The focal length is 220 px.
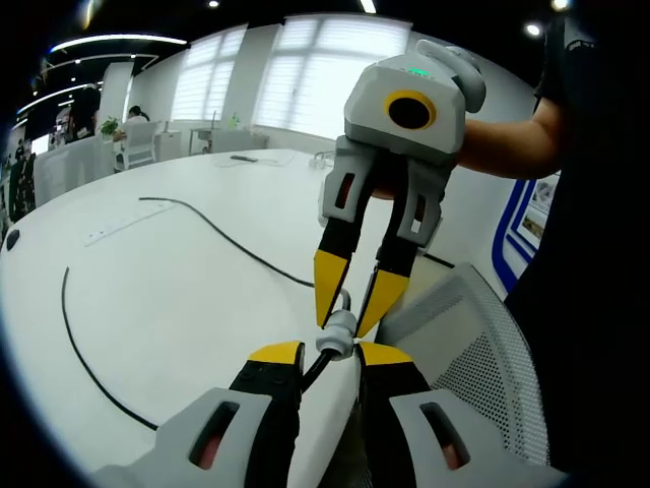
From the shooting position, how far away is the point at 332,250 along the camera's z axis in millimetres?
137

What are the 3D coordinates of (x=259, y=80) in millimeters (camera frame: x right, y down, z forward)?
(-999, -2410, 2337)

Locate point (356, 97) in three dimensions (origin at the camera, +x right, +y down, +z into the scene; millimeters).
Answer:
(17, -86, 102)

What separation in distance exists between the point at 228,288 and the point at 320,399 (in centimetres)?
21.5

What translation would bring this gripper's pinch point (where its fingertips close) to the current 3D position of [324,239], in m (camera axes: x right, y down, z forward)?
(-0.006, -0.063, 0.024)

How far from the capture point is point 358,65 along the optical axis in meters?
1.913

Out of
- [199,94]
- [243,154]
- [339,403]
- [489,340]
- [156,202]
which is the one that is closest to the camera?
[489,340]

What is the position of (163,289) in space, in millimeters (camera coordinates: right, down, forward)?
(-258, 67, 259)

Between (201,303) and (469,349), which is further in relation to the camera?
(201,303)

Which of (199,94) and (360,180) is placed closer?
(360,180)

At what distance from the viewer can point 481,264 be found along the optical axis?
6.146 ft

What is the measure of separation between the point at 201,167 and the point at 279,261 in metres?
0.814

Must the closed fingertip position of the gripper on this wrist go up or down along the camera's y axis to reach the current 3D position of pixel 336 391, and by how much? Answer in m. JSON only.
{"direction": "down", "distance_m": 0.114}

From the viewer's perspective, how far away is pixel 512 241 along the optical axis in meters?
1.391

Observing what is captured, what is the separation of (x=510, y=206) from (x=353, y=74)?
2268 mm

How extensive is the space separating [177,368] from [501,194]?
2.515 meters

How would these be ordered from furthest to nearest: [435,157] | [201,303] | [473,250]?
1. [473,250]
2. [201,303]
3. [435,157]

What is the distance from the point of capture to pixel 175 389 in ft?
0.491

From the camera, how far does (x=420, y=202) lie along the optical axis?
139mm

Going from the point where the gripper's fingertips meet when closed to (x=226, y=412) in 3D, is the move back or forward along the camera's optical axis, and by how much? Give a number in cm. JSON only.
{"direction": "back", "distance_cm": 6.8}

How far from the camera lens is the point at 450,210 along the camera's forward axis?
2.114 m

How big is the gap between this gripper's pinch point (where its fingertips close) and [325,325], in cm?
1.7

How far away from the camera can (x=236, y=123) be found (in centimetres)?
271.3

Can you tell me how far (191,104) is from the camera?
111.88 inches

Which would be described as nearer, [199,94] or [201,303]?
[201,303]

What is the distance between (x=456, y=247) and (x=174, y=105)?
575.4 centimetres

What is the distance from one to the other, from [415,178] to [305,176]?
101.9 centimetres
